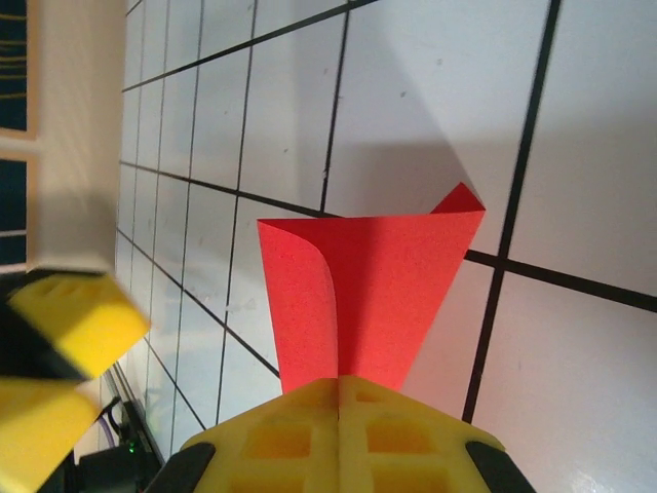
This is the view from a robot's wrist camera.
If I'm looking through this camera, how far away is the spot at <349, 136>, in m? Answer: 0.191m
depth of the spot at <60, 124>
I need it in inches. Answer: 24.1in
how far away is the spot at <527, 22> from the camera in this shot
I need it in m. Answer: 0.125m
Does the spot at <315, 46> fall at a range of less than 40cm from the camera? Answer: Yes
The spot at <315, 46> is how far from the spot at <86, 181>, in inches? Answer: 22.9in
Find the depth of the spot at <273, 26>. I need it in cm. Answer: 24.5cm
